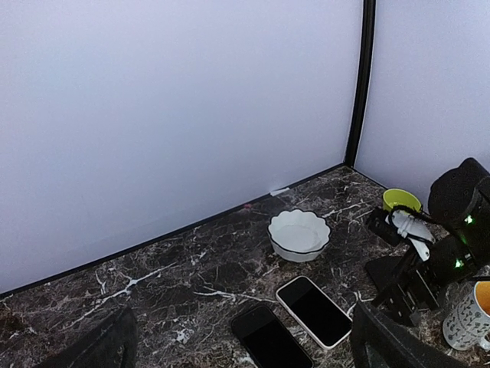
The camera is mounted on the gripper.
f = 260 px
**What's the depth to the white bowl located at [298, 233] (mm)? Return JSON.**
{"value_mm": 583}

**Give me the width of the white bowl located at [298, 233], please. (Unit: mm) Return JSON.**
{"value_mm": 131}

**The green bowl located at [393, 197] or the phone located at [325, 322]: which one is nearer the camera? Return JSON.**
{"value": "phone"}

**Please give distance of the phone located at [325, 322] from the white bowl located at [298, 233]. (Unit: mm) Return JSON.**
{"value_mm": 226}

